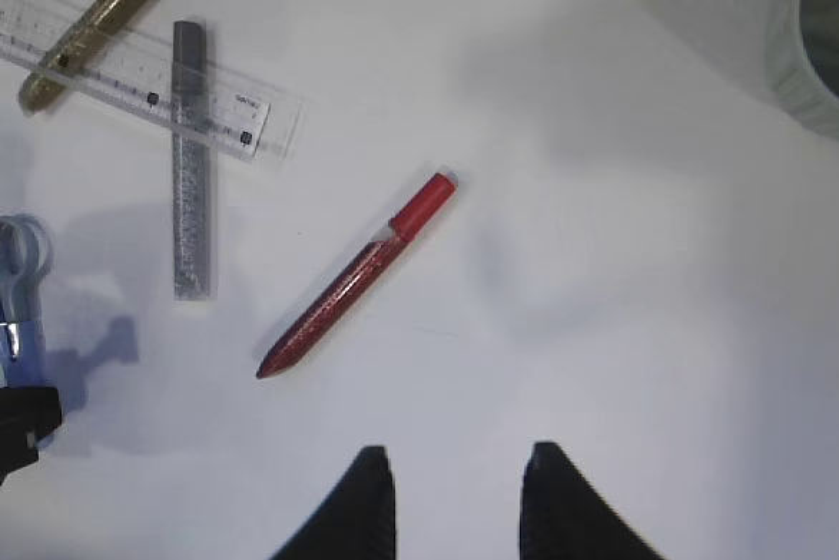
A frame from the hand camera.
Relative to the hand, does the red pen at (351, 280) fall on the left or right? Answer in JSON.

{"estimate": "left"}

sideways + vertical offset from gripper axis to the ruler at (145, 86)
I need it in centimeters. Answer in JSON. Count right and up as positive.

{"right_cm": -14.5, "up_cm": 3.2}

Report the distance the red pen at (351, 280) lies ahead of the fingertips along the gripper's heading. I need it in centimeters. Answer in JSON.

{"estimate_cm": 20.5}

